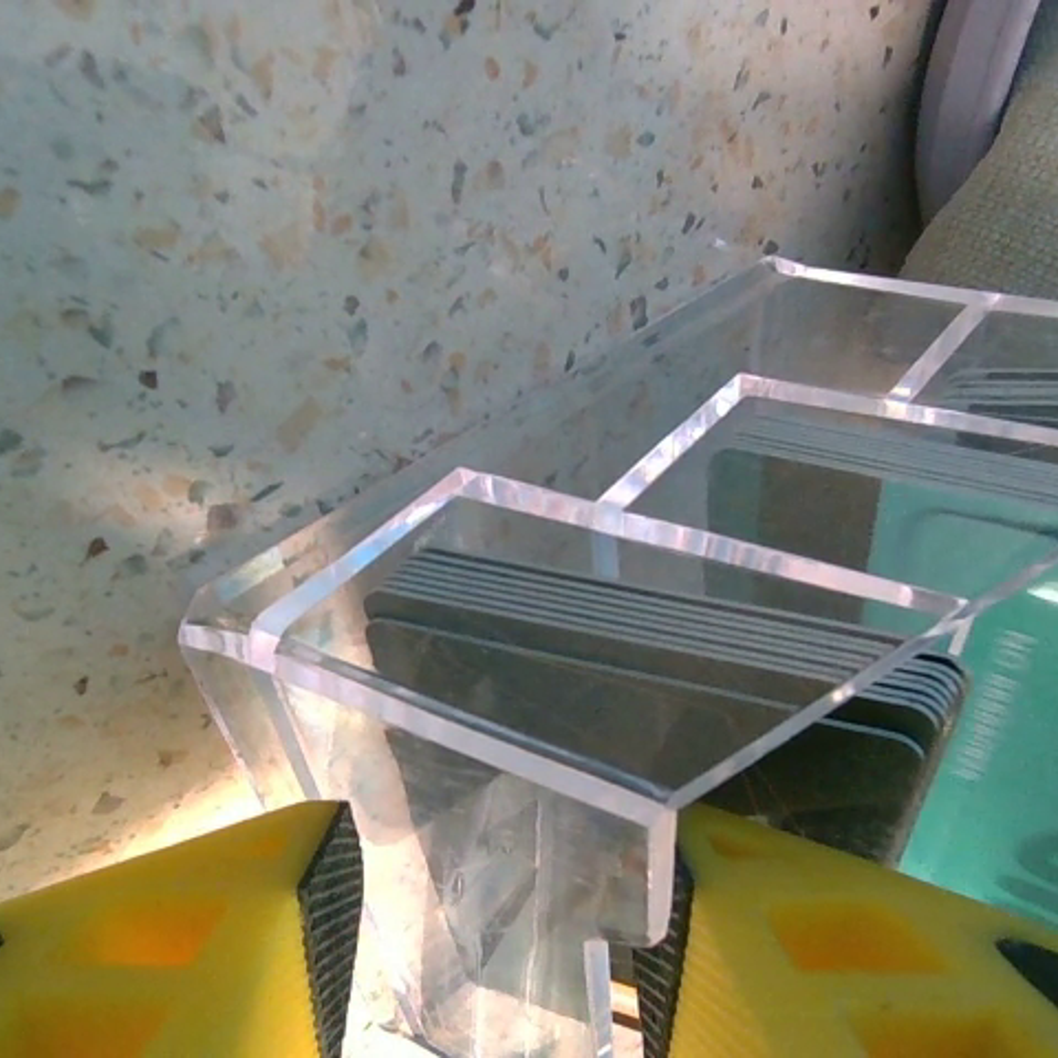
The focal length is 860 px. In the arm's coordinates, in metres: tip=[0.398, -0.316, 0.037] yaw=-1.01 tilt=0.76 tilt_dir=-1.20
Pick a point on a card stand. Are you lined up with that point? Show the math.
Card stand: at (503, 664)
Where the gripper would land, going straight down: (492, 843)
Offset right in the picture ≈ 0.002 m
Offset up in the picture ≈ 0.024 m
Picture right, in the arm's axes = (cos(yaw), sin(yaw)) = (cos(-1.01), sin(-1.01)) = (0.532, -0.847)
Picture up, in the arm's axes = (-sin(yaw), cos(yaw)) = (0.847, 0.532)
Move = offset right × picture right + offset up × picture up = 0.002 × (0.532, -0.847) + 0.024 × (0.847, 0.532) = (0.021, 0.011) m
Goal = tip + move = (0.398, -0.316) + (0.021, 0.011) = (0.419, -0.305) m
Distance to move = √(0.021² + 0.011²) = 0.024 m
Lined up (within 0.02 m)? 0.024 ≥ 0.02, so no
